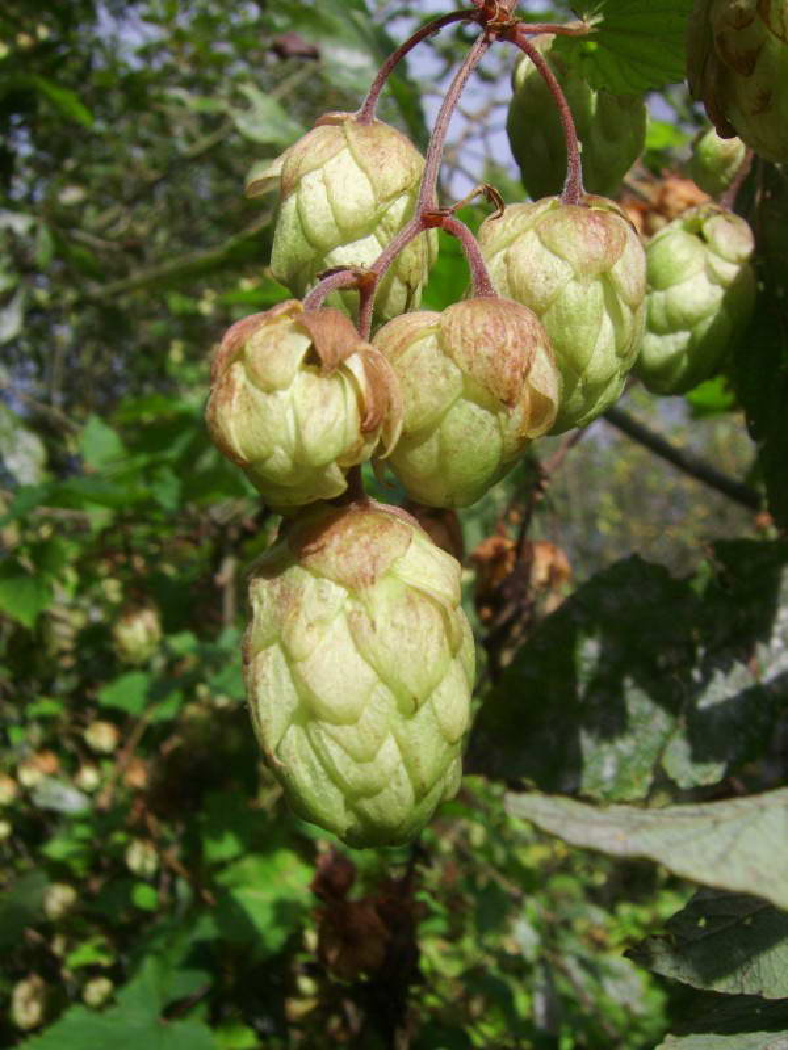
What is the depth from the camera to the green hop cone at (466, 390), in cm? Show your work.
Opposite edges: (464, 298), (463, 508)
Physical span across the line of sight ≈ 2.2 cm
Span in pixels = sqrt((464 - 463)^2 + (508 - 298)^2) = 210 px
Focal length ≈ 1230 px
Depth = focal length * physical span / span in pixels = 1230 * 2.2 / 210 = 12.9 cm
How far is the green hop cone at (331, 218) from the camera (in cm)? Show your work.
Opposite edges: (376, 117), (376, 323)
Physical span across the line of sight ≈ 2.5 cm
Span in pixels = 323 - 117 = 206 px
Depth = focal length * physical span / span in pixels = 1230 * 2.5 / 206 = 14.9 cm
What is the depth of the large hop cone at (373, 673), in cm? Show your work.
Opposite edges: (358, 501), (358, 846)
Physical span across the line of sight ≈ 3.6 cm
Span in pixels = 846 - 501 = 345 px
Depth = focal length * physical span / span in pixels = 1230 * 3.6 / 345 = 12.8 cm
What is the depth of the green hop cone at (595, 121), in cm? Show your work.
Opposite edges: (552, 38), (552, 196)
Physical span across the line of sight ≈ 2.3 cm
Span in pixels = 196 - 38 = 158 px
Depth = focal length * physical span / span in pixels = 1230 * 2.3 / 158 = 17.9 cm
